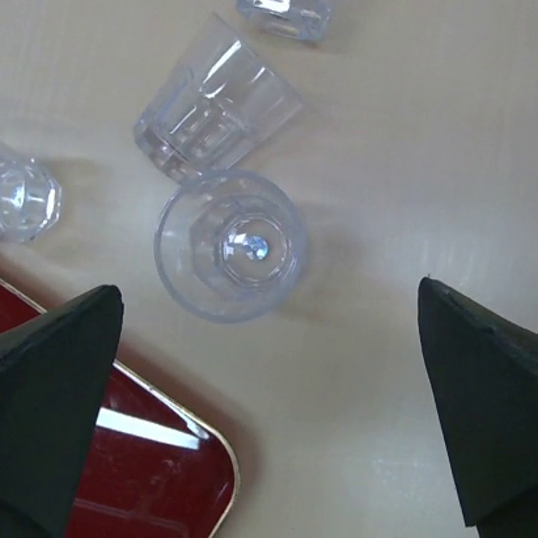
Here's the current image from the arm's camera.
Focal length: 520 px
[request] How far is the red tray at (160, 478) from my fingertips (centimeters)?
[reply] 18.5 cm.
